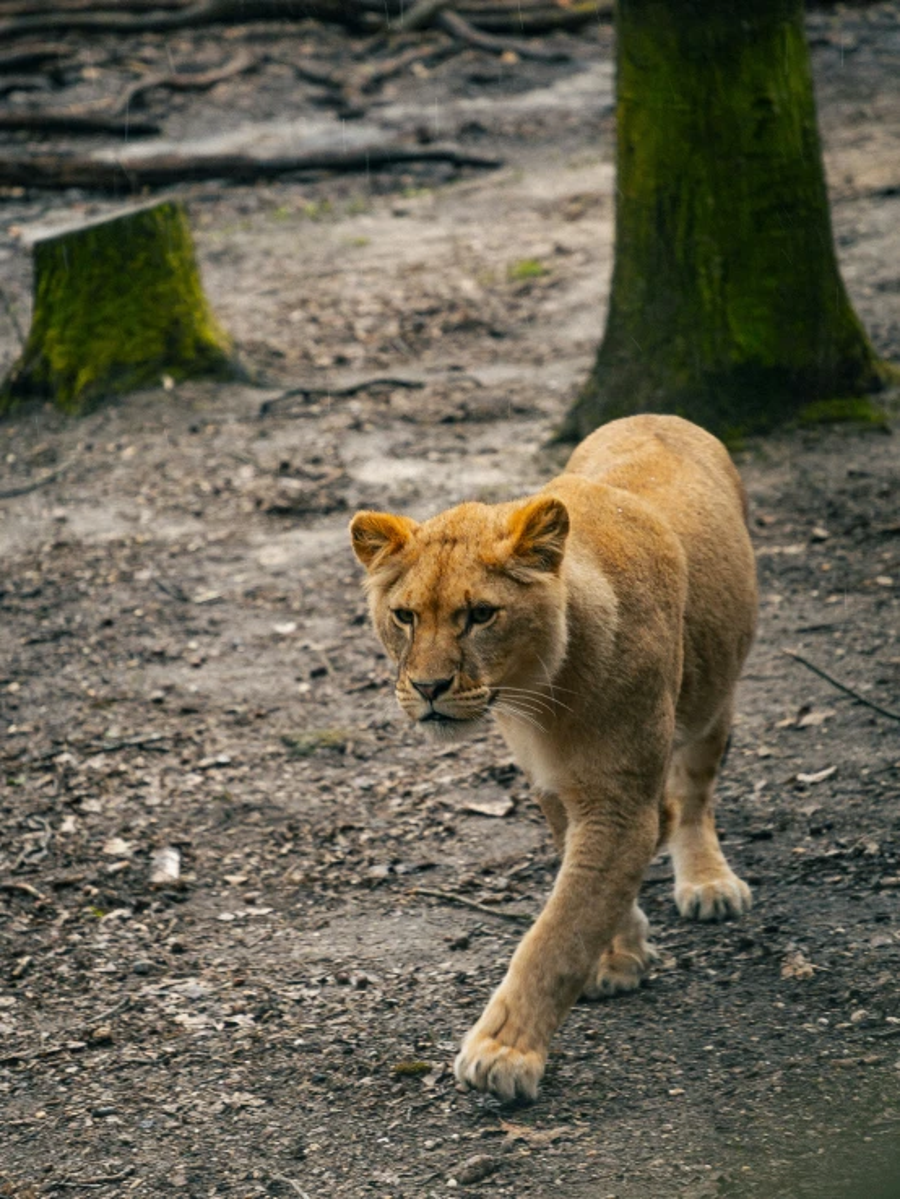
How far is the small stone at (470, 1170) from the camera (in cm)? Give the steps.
Edge pixels: (448, 1184), (491, 1156)
Real size ≈ 12.6 cm
Size in pixels = √((491 - 448)² + (1184 - 1156)²) = 51 px
Focal length ≈ 3050 px
Depth = focal length × real size / size in pixels = 3050 × 12.6 / 51 = 753.5 cm
